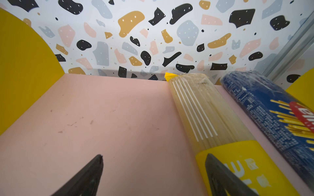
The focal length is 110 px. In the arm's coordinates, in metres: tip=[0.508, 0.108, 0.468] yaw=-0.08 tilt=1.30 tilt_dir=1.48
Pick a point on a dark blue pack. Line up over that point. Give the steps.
Dark blue pack: at (263, 108)
Going straight down, the gripper lands at: (151, 175)
Gap right in the image ≈ 0.163 m
Gap up in the image ≈ 0.071 m
Image right, in the arm's axes = (cos(yaw), sin(yaw)) = (cos(-0.08), sin(-0.08)) = (0.997, -0.080)
Image up, in the arm's axes = (-sin(yaw), cos(yaw)) = (0.080, 0.997)
Move = gap right × image right + gap up × image up = 0.163 × (0.997, -0.080) + 0.071 × (0.080, 0.997) = (0.168, 0.058) m
Goal = tip + move = (0.508, 0.108) + (0.168, 0.058) = (0.676, 0.166) m
Distance to move = √(0.168² + 0.058²) = 0.178 m
Lined up before moving (within 0.02 m)? 0.178 ≥ 0.02, so no
